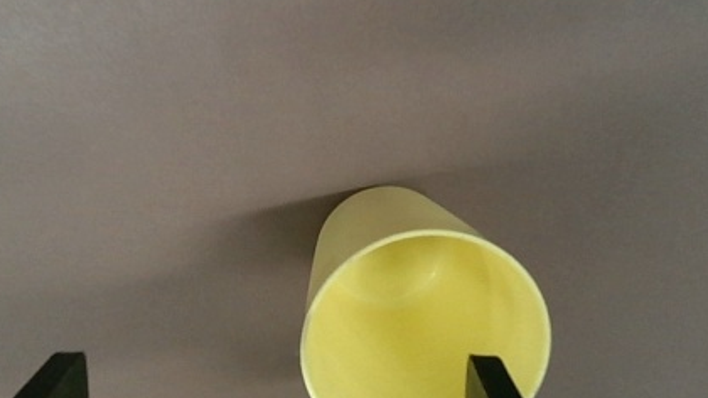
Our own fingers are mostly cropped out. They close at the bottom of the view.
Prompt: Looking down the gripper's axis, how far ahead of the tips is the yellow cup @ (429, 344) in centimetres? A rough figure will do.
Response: 8 centimeters along the approach axis.

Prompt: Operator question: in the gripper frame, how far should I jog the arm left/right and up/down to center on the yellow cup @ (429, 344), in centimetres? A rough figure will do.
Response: It's 5 centimeters right and 2 centimeters down in the gripper's frame.

